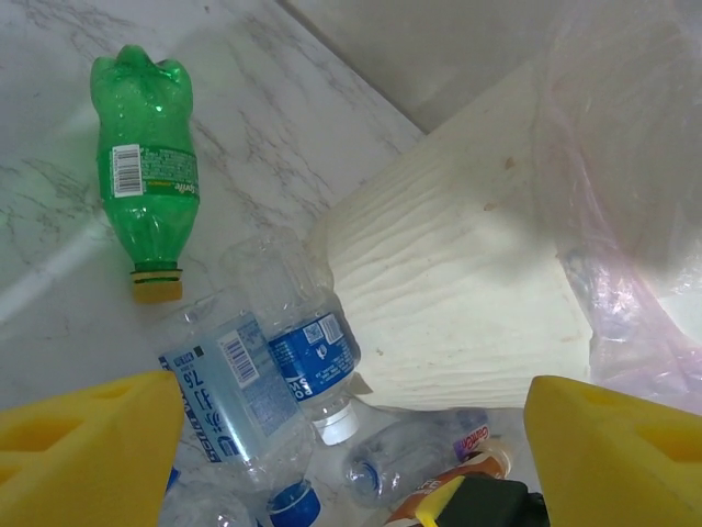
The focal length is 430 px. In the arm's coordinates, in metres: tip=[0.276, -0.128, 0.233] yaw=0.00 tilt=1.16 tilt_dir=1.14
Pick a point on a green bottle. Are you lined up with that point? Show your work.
Green bottle: pixel (143, 98)
Spot straight below the gripper: (84, 441)
Error right in the image ≈ -0.033 m, ignoring height (the point only appears right of the landing spot because of the viewpoint)
Error up in the image ≈ 0.195 m
Image right, in the arm's axes = (cos(yaw), sin(yaw)) = (cos(0.00), sin(0.00)) = (1.000, 0.000)
Image up, in the arm's axes = (-sin(yaw), cos(yaw)) = (0.000, 1.000)
Move = error right · image right + error up · image up = -0.033 · (1.000, 0.000) + 0.195 · (0.000, 1.000) = (-0.033, 0.195) m
New position = tip + move = (0.276, -0.128) + (-0.033, 0.195) = (0.243, 0.067) m
Distance to move = √((-0.033)² + 0.195²) = 0.198 m
Lined up (within 0.02 m)? 0.198 ≥ 0.02, so no
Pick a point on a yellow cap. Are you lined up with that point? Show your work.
Yellow cap: pixel (157, 286)
Spot straight below the gripper: (84, 441)
Error right in the image ≈ 0.012 m
Error up in the image ≈ 0.091 m
Image right, in the arm's axes = (cos(yaw), sin(yaw)) = (cos(0.00), sin(0.00)) = (1.000, 0.000)
Image up, in the arm's axes = (-sin(yaw), cos(yaw)) = (0.000, 1.000)
Move = error right · image right + error up · image up = 0.012 · (1.000, 0.000) + 0.091 · (0.000, 1.000) = (0.012, 0.091) m
New position = tip + move = (0.276, -0.128) + (0.012, 0.091) = (0.288, -0.037) m
Distance to move = √(0.012² + 0.091²) = 0.092 m
Lined up (within 0.02 m)? 0.092 ≥ 0.02, so no
